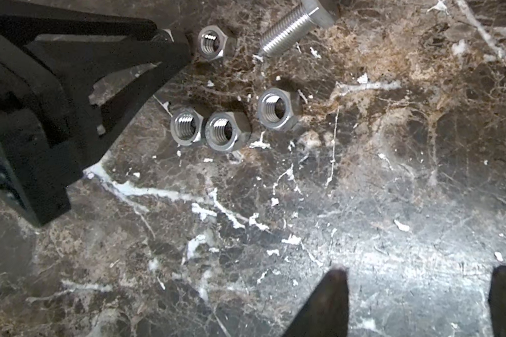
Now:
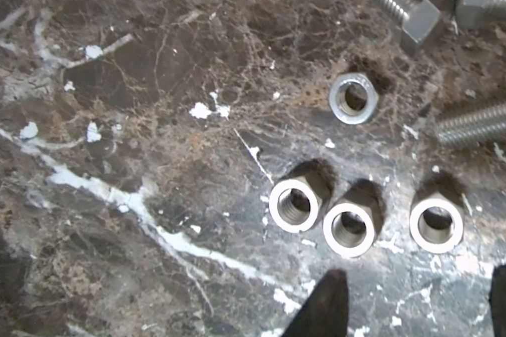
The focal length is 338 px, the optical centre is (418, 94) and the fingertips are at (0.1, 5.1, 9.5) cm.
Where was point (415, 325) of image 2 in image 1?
[288, 200]
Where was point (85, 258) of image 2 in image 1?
[69, 223]
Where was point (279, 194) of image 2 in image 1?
[176, 123]
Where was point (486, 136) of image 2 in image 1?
[292, 41]
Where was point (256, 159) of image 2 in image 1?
[167, 110]
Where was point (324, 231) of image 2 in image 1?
[209, 142]
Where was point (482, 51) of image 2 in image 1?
out of view
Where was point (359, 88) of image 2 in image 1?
[212, 35]
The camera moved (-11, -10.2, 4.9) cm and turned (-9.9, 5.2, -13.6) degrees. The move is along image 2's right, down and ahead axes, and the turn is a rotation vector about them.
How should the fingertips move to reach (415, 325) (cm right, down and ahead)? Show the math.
Same point in image 1: (288, 200)
Lens distortion: small
Corrected for the turn = (288, 200) rotated by (9.9, -5.2, 13.6) degrees = (241, 105)
Shift in y = 105 - 325 = -220 px
Pixels from centre = 105 - 94 = 11 px
Depth = (focal length × move down - pixels from centre × move ahead) / shift = (338 × (-10.2) - 11 × 4.9) / (-220) = (-3447.6 - 53.9) / (-220) = -3501.5 / (-220) = 15.9 cm
Right of the camera ≈ -0.1 cm
Down from the camera ≈ 10.2 cm
From the fingertips = (right, down, depth) - fingertips = (-0.1, 10.2, 15.9) - (0.1, 5.1, 9.5) = (-0.2, 5.1, 6.4) cm
If I closed now, would that point be between the fingertips? no
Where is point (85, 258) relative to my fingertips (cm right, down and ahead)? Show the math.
Same point in image 1: (69, 223)
Lens distortion: small
Corrected for the turn = (69, 223) rotated by (9.9, -5.2, 13.6) degrees = (-4, 76)
Shift in y = 76 - 258 = -182 px
Pixels from centre = 76 - 94 = -18 px
Depth = (focal length × move down - pixels from centre × move ahead) / shift = (338 × (-10.2) - (-18) × 4.9) / (-182) = (-3447.6 - (-88.2)) / (-182) = -3359.4 / (-182) = 18.5 cm
Right of the camera ≈ -18.3 cm
Down from the camera ≈ 8.4 cm
From the fingertips = (right, down, depth) - fingertips = (-18.3, 8.4, 18.5) - (0.1, 5.1, 9.5) = (-18.4, 3.3, 9.0) cm
If I closed now, would that point be between the fingertips? no
